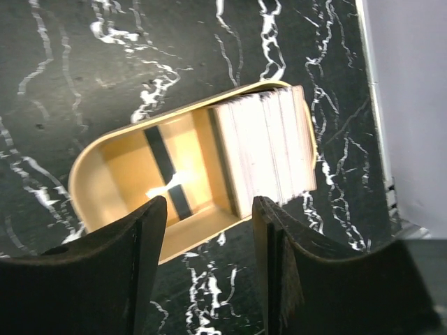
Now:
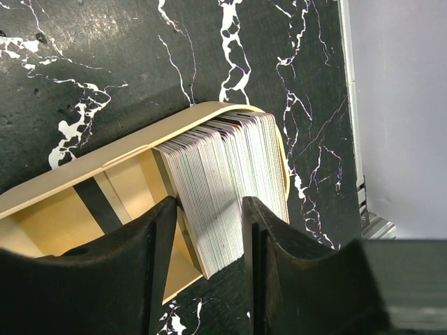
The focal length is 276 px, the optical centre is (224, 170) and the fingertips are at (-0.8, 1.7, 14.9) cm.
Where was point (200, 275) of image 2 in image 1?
[238, 221]
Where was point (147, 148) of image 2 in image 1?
[200, 105]
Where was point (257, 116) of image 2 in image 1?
[288, 87]
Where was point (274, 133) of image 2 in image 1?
[302, 103]
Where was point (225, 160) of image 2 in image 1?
[263, 118]
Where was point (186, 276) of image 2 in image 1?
[226, 222]
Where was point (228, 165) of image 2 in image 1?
[265, 123]
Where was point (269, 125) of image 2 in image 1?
[298, 94]
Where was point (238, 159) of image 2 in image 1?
[273, 120]
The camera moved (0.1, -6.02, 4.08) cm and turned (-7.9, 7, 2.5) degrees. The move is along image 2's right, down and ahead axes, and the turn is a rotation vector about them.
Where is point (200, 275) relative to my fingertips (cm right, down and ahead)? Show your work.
In image 1: (238, 221)
Lens distortion: small
Corrected for the turn = (238, 221) rotated by (7.9, -7, -2.5) degrees = (206, 182)
Disparity in y = 182 − 275 = -93 px
Pixels from centre = 182 − 170 = 12 px
Depth = (focal length × move down − pixels from centre × move ahead) ÷ disparity = (276 × (-6.02) − 12 × 4.08) ÷ (-93) = (-1661.52 − 48.96) ÷ (-93) = -1710.48 ÷ (-93) = 18.4 cm
Right of the camera = (x − centre x) × depth ÷ focal length = (200 − 224) × 18.4 ÷ 276 = -1.6 cm
Down from the camera = (y − centre y) × depth ÷ focal length = (275 − 170) × 18.4 ÷ 276 = 7.0 cm
From the fingertips = (right, down, depth) − fingertips = (-1.6, 7.0, 18.4) − (-0.8, 1.7, 14.9) = (-0.8, 5.3, 3.5) cm
Is that point where the fingertips would close? no
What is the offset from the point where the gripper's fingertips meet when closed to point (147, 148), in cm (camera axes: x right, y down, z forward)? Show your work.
In image 1: (200, 105)
Lens distortion: small
Corrected for the turn = (200, 105) rotated by (7.9, -7, -2.5) degrees = (160, 63)
Disparity in y = 63 − 148 = -85 px
Pixels from centre = 63 − 170 = -107 px
Depth = (focal length × move down − pixels from centre × move ahead) ÷ disparity = (276 × (-6.02) − (-107) × 4.08) ÷ (-85) = (-1661.52 − (-436.56)) ÷ (-85) = -1224.96 ÷ (-85) = 14.4 cm
Right of the camera = (x − centre x) × depth ÷ focal length = (147 − 224) × 14.4 ÷ 276 = -4.0 cm
Down from the camera = (y − centre y) × depth ÷ focal length = (148 − 170) × 14.4 ÷ 276 = -1.1 cm
From the fingertips = (right, down, depth) − fingertips = (-4.0, -1.1, 14.4) − (-0.8, 1.7, 14.9) = (-3.2, -2.8, -0.5) cm
Is that point where the fingertips would close? no
